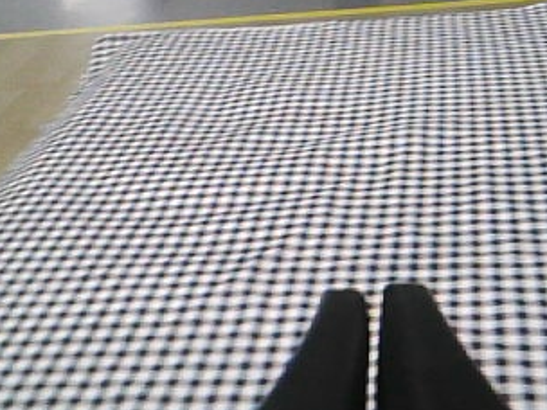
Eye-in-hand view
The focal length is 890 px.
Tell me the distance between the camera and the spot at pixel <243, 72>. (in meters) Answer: 1.41 meters.
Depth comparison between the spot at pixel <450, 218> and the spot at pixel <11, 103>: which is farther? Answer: The spot at pixel <11, 103>.
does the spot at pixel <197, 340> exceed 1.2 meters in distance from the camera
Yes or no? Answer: No.
